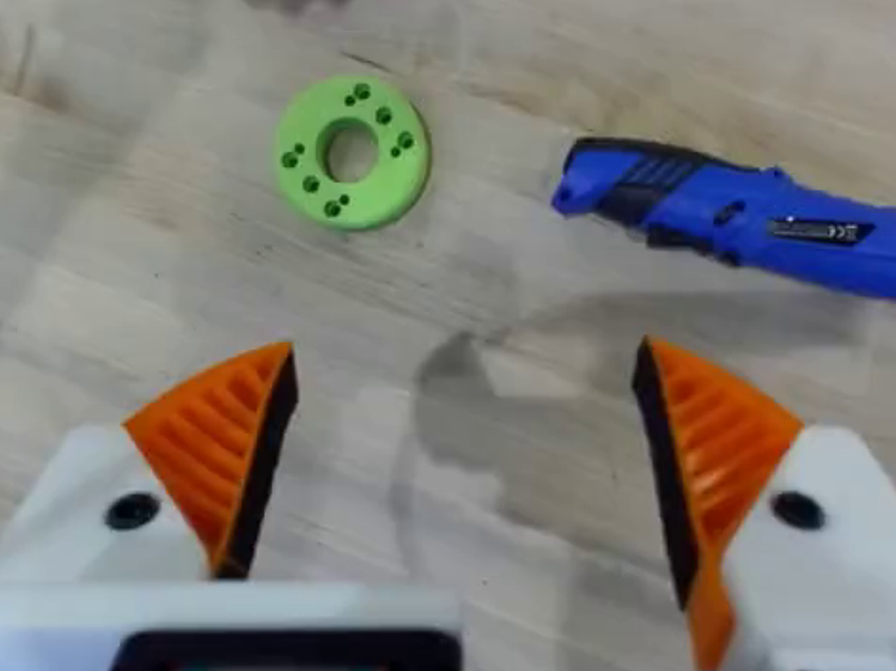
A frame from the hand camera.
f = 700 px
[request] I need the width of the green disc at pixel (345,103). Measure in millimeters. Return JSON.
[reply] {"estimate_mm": 90}
